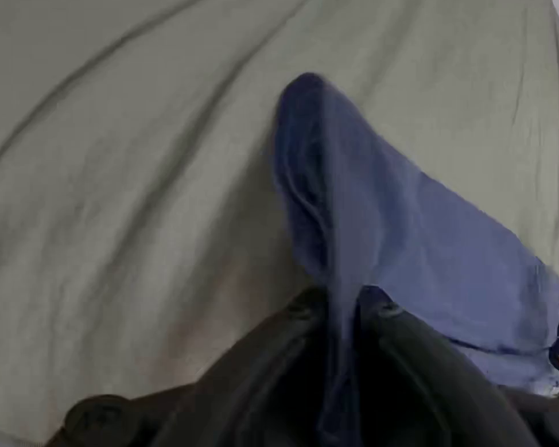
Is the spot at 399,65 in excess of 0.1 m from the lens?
yes
